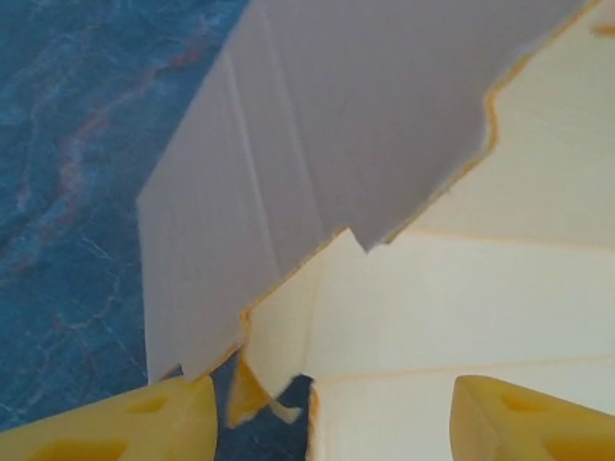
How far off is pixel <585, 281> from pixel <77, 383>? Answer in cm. ~17.6 cm
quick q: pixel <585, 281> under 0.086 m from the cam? nope
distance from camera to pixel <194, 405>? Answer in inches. ~3.3 in
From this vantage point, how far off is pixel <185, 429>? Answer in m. ~0.080 m
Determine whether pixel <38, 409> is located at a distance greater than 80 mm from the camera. yep
